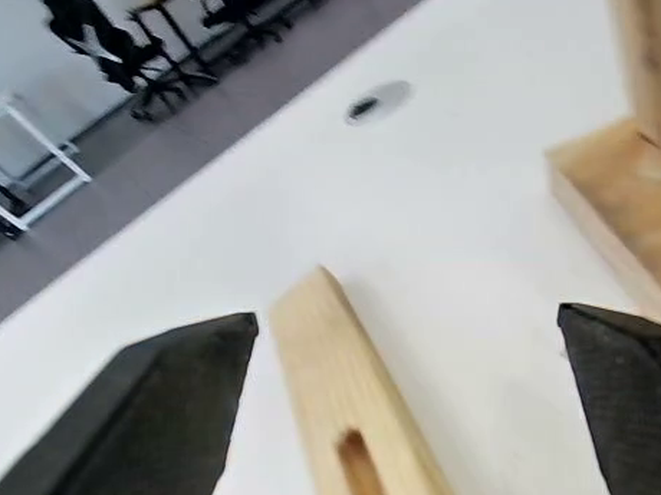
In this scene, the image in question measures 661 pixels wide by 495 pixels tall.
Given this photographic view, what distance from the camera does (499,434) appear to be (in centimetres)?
15.1

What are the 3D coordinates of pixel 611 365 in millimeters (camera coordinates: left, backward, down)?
(-50, -70, 21)

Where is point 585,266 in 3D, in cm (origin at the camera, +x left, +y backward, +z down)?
(-11.3, -18.4, 0.8)

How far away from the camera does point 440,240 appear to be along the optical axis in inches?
9.44

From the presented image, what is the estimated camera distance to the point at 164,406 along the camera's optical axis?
6.7cm

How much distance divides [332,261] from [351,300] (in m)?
0.040

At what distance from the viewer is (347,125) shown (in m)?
0.391

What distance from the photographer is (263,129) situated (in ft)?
1.537

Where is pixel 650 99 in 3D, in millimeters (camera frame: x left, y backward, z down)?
(-142, -190, -66)

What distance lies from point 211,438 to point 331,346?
134 mm

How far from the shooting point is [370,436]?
163 mm

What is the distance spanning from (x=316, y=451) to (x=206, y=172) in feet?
1.151

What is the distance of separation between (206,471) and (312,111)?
0.408 meters

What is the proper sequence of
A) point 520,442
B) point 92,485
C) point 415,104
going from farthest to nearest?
point 415,104
point 520,442
point 92,485

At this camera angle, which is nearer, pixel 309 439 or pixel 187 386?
pixel 187 386

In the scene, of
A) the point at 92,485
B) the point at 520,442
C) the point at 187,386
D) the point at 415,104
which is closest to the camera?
the point at 92,485

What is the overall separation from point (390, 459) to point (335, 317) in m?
0.084

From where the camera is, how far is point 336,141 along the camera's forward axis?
1.250 feet

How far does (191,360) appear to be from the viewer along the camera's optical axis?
75mm

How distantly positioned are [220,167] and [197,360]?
1.309 feet

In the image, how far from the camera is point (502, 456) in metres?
0.145

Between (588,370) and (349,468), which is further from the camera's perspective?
(349,468)

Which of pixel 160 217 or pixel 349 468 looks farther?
pixel 160 217
